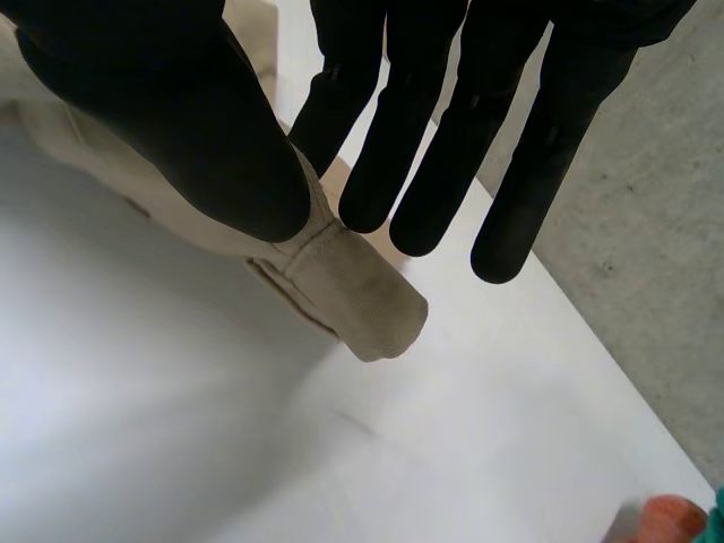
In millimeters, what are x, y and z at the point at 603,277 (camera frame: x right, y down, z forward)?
(370, 15, 668)

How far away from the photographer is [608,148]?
0.642 m

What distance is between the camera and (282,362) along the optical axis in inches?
12.60

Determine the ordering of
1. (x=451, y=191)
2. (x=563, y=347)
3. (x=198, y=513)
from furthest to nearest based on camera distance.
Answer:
(x=563, y=347), (x=198, y=513), (x=451, y=191)

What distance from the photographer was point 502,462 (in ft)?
1.278

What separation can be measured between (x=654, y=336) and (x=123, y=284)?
2.218ft

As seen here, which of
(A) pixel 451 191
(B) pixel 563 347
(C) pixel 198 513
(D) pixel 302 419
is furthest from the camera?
(B) pixel 563 347

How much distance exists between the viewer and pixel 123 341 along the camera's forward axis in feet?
0.881

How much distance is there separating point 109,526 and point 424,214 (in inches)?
8.33

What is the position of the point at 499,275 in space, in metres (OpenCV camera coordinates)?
(0.039, 0.002, 0.123)

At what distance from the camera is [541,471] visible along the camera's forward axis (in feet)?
1.355

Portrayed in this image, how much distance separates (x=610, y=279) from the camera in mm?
662

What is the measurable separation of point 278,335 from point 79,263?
0.139 m

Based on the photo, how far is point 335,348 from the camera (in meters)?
0.356

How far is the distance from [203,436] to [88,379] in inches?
2.79

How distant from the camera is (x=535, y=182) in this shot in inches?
4.68

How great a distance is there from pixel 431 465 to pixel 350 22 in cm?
31.8

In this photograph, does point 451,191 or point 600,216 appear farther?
point 600,216

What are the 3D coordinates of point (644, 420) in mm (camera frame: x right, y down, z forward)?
(392, 209, 604)

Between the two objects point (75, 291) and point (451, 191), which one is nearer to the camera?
point (451, 191)

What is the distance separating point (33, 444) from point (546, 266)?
695 millimetres

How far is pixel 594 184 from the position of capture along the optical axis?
0.661 m

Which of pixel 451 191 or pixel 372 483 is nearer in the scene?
pixel 451 191
